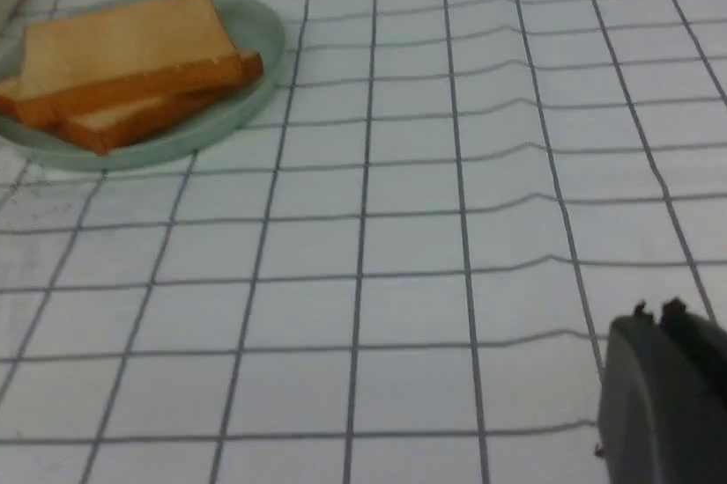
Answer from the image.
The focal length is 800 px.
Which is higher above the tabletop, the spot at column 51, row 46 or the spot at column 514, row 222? the spot at column 51, row 46
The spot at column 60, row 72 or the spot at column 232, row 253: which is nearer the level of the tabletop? the spot at column 232, row 253
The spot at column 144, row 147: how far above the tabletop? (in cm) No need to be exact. ~2 cm
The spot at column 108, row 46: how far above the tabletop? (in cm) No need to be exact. ~4 cm
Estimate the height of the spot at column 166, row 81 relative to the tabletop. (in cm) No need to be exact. ~4 cm
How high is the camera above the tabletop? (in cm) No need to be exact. ~26 cm
